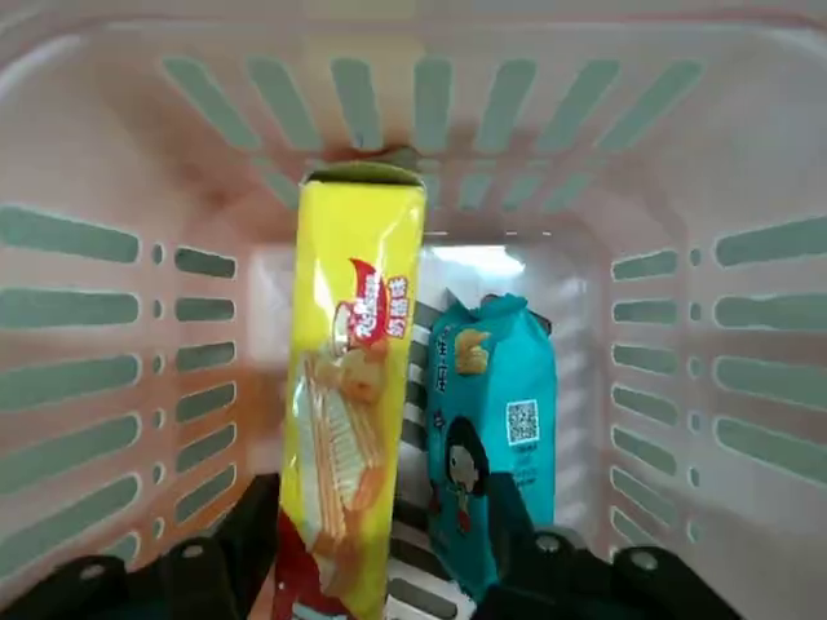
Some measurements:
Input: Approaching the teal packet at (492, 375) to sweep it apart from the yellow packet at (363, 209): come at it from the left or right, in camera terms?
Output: left
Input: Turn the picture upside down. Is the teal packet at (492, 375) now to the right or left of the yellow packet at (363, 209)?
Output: left
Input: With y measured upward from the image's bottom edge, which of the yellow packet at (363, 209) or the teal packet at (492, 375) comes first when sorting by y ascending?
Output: the teal packet
